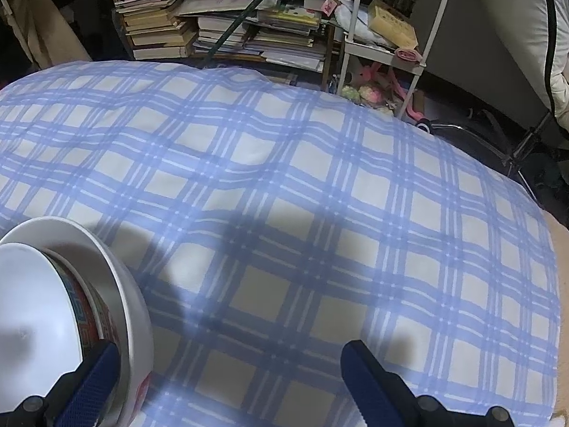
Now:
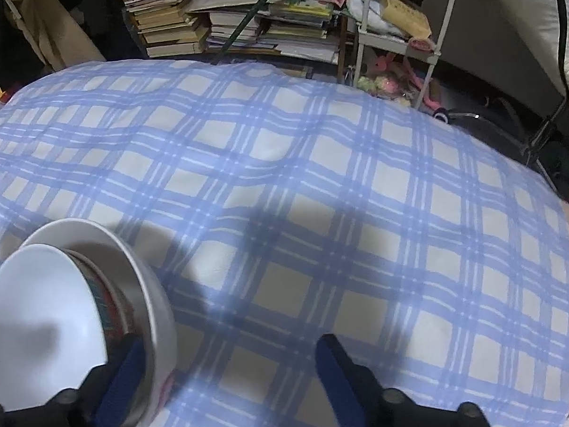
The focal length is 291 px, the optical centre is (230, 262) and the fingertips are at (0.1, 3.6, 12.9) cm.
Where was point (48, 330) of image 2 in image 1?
[22, 332]
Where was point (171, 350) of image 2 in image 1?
[148, 352]
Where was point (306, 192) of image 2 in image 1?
[286, 197]
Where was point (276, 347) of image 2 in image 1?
[253, 350]
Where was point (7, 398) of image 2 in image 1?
out of view
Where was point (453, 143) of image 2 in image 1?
[435, 152]
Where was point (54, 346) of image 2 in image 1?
[29, 349]
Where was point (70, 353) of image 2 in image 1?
[45, 356]
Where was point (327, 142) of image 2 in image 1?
[309, 148]
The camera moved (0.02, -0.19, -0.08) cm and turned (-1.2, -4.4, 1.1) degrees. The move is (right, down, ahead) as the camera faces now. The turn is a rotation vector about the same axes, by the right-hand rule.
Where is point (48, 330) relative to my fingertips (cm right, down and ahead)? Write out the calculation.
Same point in image 1: (22, 332)
Lens distortion: too large to triangulate
Depth ≈ 16.3 cm
Right of the camera ≈ -12.2 cm
Down from the camera ≈ 4.5 cm
From the fingertips = (right, down, depth) - fingertips = (-12.2, 4.5, 16.3) - (0.1, 3.6, 12.9) = (-12.3, 0.9, 3.4) cm
If I closed now, would that point be between the fingertips? no
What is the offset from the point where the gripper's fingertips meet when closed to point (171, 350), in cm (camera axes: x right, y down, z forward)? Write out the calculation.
Same point in image 1: (148, 352)
Lens distortion: small
Without the rotation = (148, 352) rotated by (1.2, 4.4, -1.1) degrees = (174, 345)
Parallax in y = 345 - 350 = -5 px, too small to triangulate
Depth ≈ 14.2 cm
Right of the camera ≈ -3.0 cm
Down from the camera ≈ 4.5 cm
From the fingertips = (right, down, depth) - fingertips = (-3.0, 4.5, 14.2) - (0.1, 3.6, 12.9) = (-3.1, 0.9, 1.3) cm
If I closed now, would that point be between the fingertips? maybe
